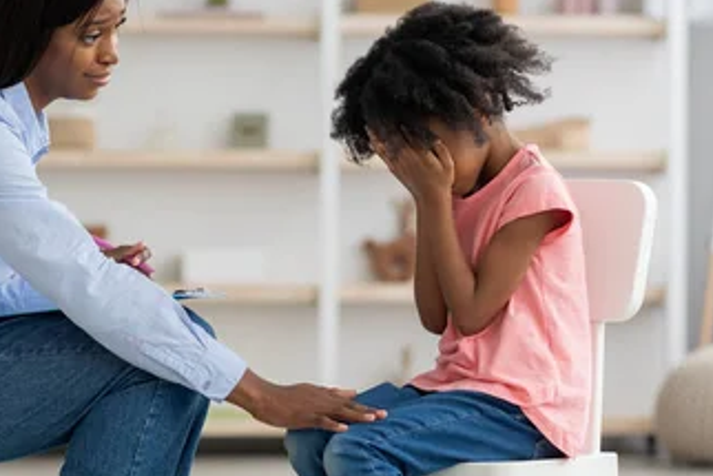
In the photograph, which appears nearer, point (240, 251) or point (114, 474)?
point (114, 474)

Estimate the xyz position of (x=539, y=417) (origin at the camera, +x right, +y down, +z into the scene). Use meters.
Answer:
(0.22, 0.22, 4.72)

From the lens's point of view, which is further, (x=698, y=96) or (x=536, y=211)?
(x=698, y=96)

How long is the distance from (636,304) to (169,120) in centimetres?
605

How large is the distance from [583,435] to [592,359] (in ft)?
0.65

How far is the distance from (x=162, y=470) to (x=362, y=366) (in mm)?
6498

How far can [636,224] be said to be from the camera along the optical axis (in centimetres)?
499

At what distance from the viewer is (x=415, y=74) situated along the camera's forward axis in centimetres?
477

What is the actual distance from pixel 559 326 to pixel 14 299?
710 mm

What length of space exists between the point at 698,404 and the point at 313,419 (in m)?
5.59

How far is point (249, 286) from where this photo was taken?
10.7m

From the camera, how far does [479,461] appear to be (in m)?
4.64

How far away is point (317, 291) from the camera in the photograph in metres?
10.7

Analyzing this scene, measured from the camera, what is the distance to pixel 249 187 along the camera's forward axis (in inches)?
435

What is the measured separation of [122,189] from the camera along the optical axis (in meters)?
11.0

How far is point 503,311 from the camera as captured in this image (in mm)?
4803

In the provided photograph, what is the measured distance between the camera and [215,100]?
11008mm

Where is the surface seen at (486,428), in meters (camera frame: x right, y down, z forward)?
(0.15, 0.23, 4.67)

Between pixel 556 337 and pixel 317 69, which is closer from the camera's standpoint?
pixel 556 337

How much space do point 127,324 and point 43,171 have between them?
6.39m

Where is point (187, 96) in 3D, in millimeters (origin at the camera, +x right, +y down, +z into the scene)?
(-475, -397, 11005)
